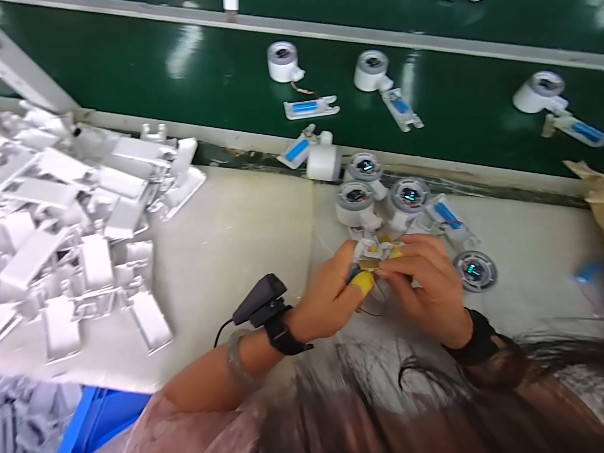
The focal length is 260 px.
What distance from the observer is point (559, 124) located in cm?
50.5

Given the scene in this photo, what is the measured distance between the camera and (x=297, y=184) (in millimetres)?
463

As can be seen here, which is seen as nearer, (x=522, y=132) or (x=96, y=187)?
(x=96, y=187)

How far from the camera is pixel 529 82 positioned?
50.5cm

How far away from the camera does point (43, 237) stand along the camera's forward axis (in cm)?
38.1

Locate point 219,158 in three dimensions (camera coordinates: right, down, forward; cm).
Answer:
(-15.3, -12.6, 47.9)

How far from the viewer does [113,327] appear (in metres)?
0.369

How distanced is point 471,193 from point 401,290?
10.92 inches

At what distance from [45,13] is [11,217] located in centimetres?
48.3

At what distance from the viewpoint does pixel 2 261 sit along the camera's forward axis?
378 millimetres

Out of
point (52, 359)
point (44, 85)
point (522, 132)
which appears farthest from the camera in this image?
point (522, 132)

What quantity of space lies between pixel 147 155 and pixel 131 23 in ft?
1.449

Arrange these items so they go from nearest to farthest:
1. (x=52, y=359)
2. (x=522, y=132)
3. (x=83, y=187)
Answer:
(x=52, y=359) < (x=83, y=187) < (x=522, y=132)

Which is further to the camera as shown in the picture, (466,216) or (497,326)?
(466,216)

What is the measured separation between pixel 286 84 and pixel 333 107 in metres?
0.114

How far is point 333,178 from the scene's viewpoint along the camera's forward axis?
43.9 cm

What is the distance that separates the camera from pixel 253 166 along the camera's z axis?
47.7cm

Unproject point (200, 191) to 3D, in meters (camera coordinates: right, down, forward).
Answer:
(-0.177, -0.062, 0.453)

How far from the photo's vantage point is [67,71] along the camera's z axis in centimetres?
60.7

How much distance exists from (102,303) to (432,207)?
20.97 inches

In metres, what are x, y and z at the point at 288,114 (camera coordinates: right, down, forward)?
(-0.026, -0.221, 0.515)

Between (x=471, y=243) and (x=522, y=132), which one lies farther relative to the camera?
(x=522, y=132)

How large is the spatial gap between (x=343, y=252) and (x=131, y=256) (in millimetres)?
331
